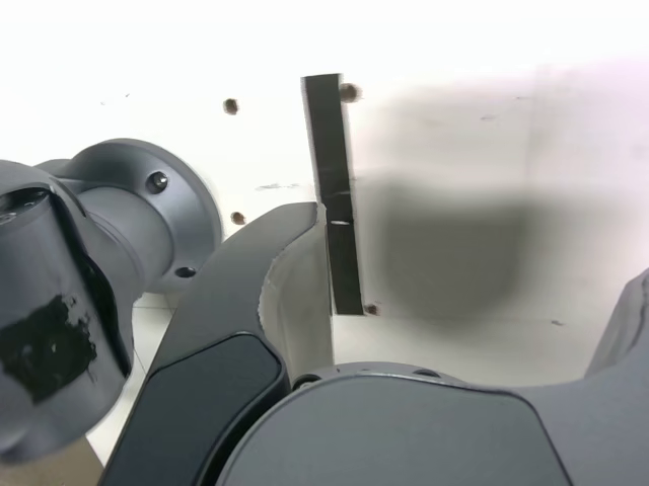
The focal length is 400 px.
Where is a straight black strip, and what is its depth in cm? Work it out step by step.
Pixel: (334, 192)
Edge pixels: (319, 197), (351, 193)
Size in the image = √((351 - 319)² + (197 - 193)²) = 32 px
Physical size ≈ 1.9 cm
Distance from the camera = focal length × physical size / size in the image = 400 × 1.9 / 32 = 23.8 cm
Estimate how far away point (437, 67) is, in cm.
18.5
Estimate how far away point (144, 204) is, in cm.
22.4
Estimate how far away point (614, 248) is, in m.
0.211
